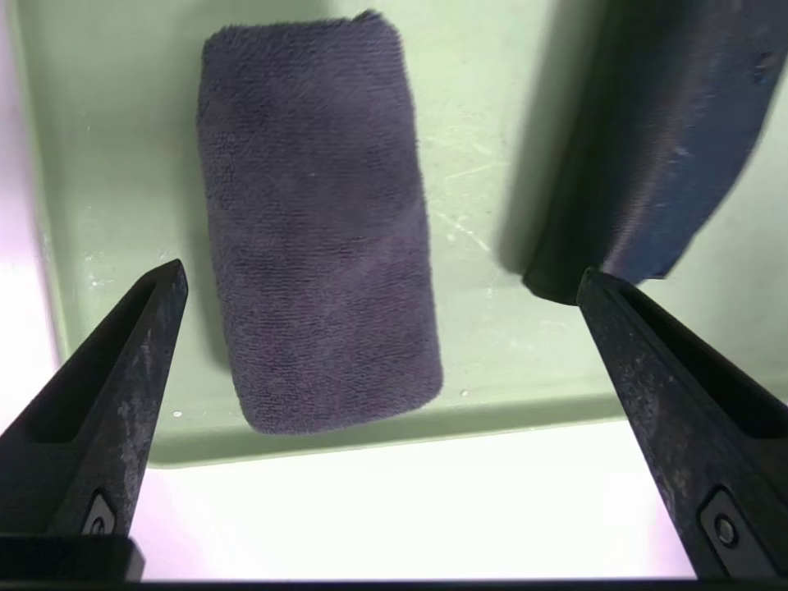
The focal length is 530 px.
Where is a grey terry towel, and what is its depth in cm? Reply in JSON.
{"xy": [305, 109], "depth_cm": 13.8}
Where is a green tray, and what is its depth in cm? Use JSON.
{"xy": [765, 284], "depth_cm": 25.3}
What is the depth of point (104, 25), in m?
0.157
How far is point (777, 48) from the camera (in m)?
0.172
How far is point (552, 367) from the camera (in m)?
0.242
